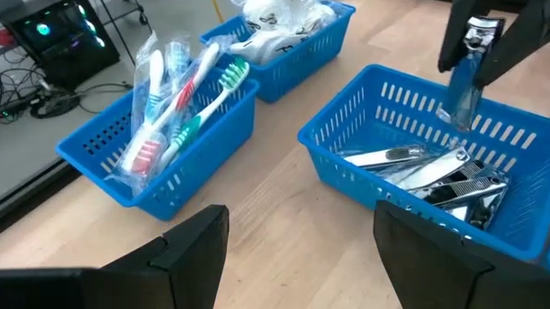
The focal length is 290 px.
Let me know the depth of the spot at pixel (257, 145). 11.5 in
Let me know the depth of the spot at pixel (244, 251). 8.7 in
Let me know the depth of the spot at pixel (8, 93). 77.3 in
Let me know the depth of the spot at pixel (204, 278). 3.1 in
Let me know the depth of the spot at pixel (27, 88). 77.6 in
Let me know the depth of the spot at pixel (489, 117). 8.6 in
